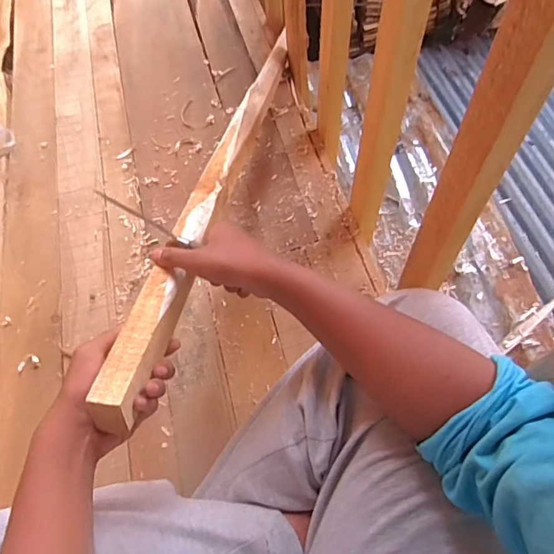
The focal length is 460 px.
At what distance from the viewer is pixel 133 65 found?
41.43 inches

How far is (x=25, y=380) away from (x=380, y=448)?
0.535 meters

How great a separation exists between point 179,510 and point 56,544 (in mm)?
132

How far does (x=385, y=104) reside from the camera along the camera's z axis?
23.59 inches

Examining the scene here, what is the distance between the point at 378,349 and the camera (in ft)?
1.399

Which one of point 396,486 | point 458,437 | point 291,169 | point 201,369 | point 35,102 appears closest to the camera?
point 458,437

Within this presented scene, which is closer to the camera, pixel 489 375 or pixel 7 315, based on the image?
pixel 489 375

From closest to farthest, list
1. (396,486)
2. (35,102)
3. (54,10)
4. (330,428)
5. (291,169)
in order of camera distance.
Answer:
(396,486), (330,428), (291,169), (35,102), (54,10)

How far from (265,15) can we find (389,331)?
98.9 cm

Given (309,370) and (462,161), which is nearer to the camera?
(462,161)

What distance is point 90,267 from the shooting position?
78.9 cm

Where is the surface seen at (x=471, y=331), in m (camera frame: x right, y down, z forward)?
(0.202, 0.056, 0.479)

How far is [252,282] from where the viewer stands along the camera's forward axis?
468 millimetres

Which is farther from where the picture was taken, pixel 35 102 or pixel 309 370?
pixel 35 102

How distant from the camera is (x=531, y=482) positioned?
301 mm

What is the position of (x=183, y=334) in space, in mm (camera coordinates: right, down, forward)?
(-146, 90, 722)

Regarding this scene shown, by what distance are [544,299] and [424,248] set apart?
0.959 metres

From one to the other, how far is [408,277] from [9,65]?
1047 mm

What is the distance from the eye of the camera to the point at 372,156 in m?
0.671

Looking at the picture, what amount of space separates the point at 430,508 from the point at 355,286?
39.6cm

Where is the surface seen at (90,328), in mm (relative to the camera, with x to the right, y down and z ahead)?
(-294, 81, 730)

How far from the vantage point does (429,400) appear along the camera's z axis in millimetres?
405

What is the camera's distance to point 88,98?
1.001 meters
